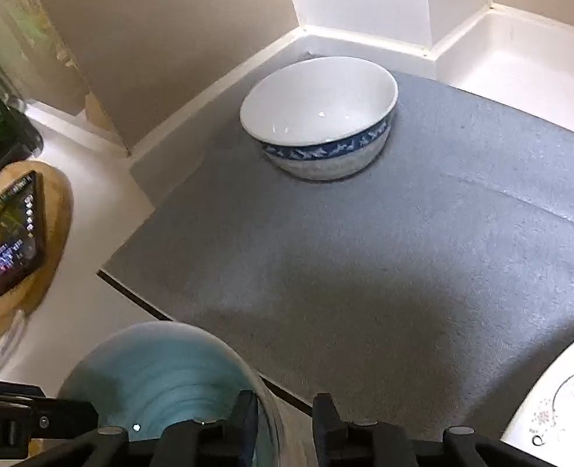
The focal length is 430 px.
**Looking at this photo, what's the depth of the surface at (x=238, y=295)?
1: 0.168 m
2: 0.265 m**
2

**Depth ordering question: the surface at (x=527, y=440) in front of the surface at (x=422, y=383) relative to the camera?
1: No
2: Yes**
2

**Looking at this photo, what's the depth of the surface at (x=495, y=321)?
1: 0.217 m
2: 0.107 m
3: 0.437 m**
1

**Let me check the distance from the surface at (x=495, y=321) to the surface at (x=527, y=440).
1: 0.074 m
2: 0.160 m
3: 0.347 m**
1

**the depth at the surface at (x=535, y=322)?
1: 0.210 m
2: 0.114 m
3: 0.062 m
4: 0.034 m**
1

**Give me the depth of the surface at (x=176, y=276).
1: 0.477 m
2: 0.284 m**
2

**How far off is the surface at (x=138, y=254) from whoever took this picture?
1: 0.307 m
2: 0.575 m**
1

